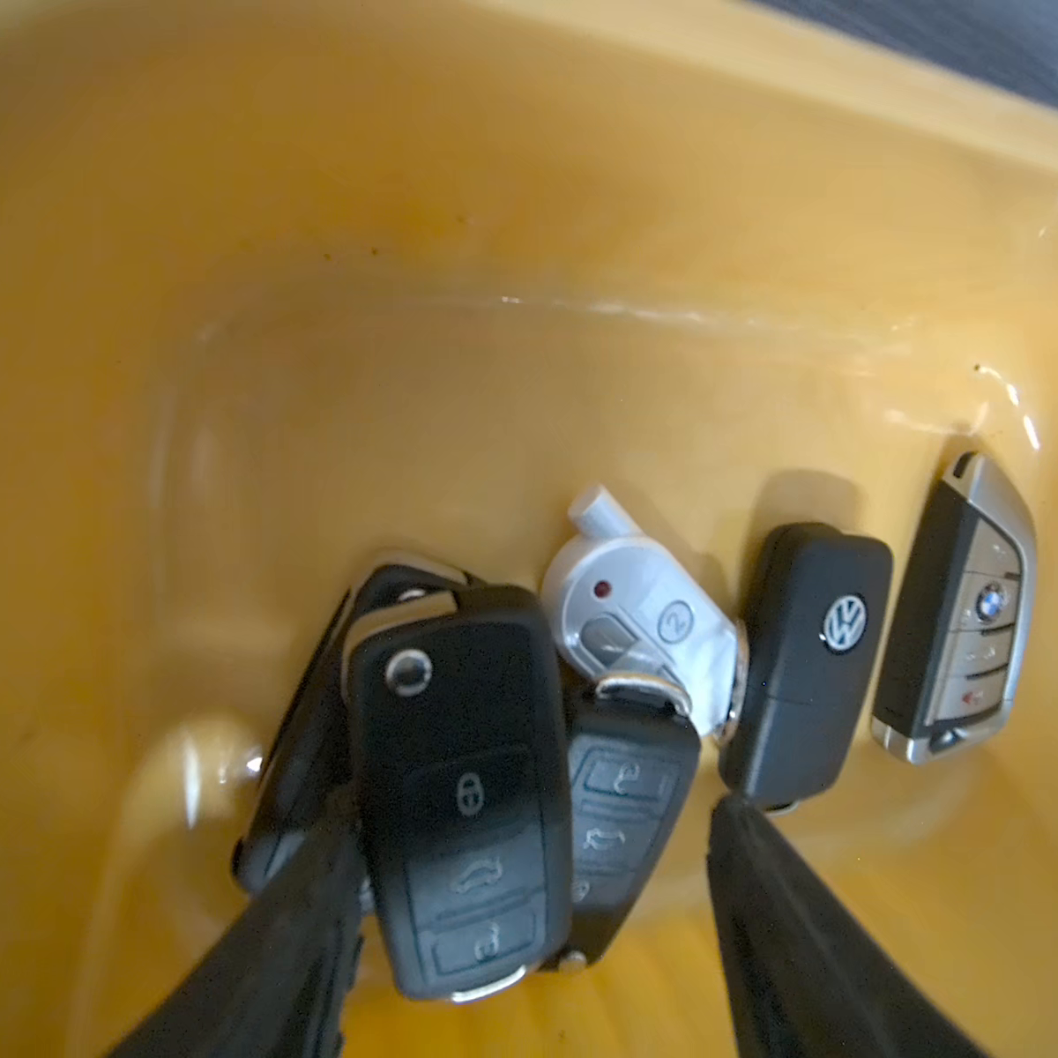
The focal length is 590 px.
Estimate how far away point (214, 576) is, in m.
0.098
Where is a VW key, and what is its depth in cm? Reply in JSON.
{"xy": [814, 659], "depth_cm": 12.9}
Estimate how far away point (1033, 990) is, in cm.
13.0
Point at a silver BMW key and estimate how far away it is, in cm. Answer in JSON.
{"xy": [962, 622], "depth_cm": 14.9}
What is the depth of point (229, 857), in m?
0.106
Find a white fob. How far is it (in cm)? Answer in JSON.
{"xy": [631, 614], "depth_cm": 11.4}
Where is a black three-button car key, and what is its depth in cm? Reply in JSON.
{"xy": [465, 787], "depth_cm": 8.9}
